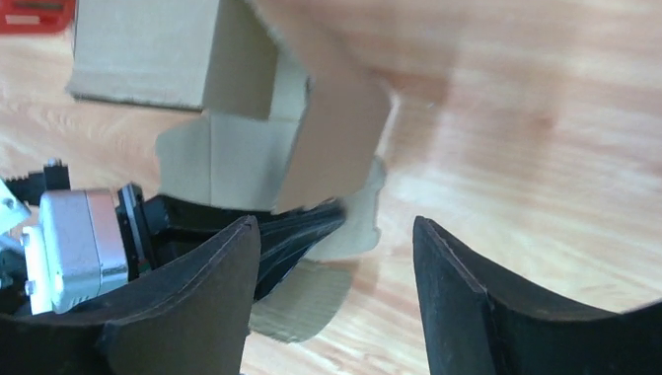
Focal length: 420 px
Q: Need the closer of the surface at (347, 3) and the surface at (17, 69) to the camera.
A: the surface at (347, 3)
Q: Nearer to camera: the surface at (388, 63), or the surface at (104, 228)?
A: the surface at (104, 228)
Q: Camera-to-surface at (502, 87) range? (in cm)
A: 22.9 cm
